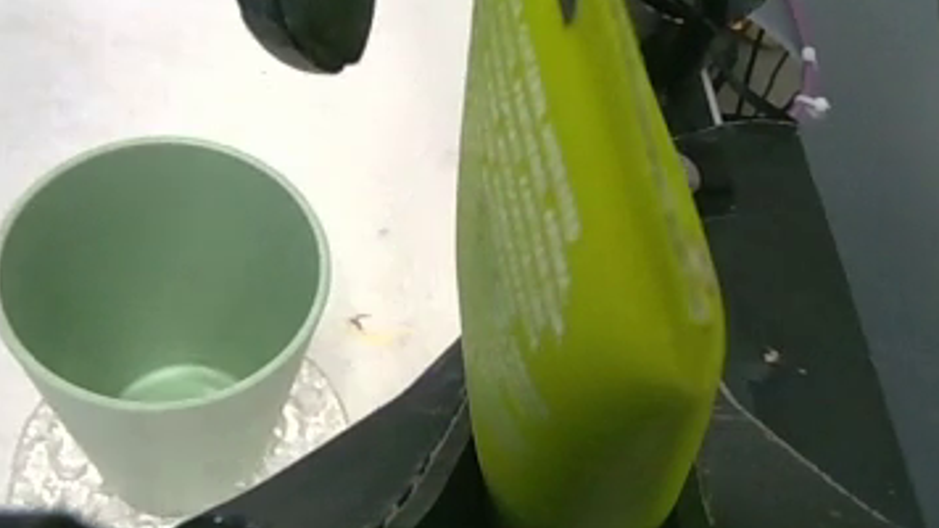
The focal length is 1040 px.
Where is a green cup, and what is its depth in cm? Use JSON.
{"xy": [159, 273], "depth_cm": 33.7}
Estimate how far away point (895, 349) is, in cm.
51.8
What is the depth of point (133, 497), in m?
0.350
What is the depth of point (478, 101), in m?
0.083
